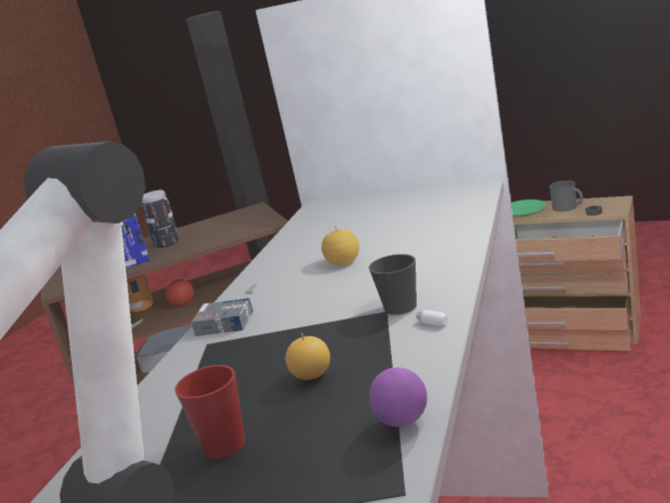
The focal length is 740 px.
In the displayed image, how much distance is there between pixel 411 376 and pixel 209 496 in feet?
0.90

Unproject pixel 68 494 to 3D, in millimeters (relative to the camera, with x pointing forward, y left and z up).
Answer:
(711, 254, -231)

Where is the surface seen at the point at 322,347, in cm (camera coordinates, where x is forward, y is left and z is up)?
(104.9, 1.7, -13.6)

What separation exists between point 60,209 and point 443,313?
0.65 meters

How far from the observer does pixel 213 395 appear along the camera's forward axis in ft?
2.92

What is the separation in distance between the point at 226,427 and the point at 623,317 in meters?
2.03

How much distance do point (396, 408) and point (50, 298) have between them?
1291mm

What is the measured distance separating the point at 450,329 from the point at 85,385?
0.59 meters

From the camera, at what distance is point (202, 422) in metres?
0.90

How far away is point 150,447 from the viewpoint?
0.99m

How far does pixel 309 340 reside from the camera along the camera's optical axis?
105.2cm

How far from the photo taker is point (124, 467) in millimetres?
699

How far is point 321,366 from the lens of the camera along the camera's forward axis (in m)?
1.04

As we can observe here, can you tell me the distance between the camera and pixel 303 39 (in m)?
1.76

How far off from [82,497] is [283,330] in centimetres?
56.4

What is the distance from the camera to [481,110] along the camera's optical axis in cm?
171.1

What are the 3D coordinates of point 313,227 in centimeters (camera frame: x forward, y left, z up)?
(172.4, 4.9, 5.7)

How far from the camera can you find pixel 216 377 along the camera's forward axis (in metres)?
0.96
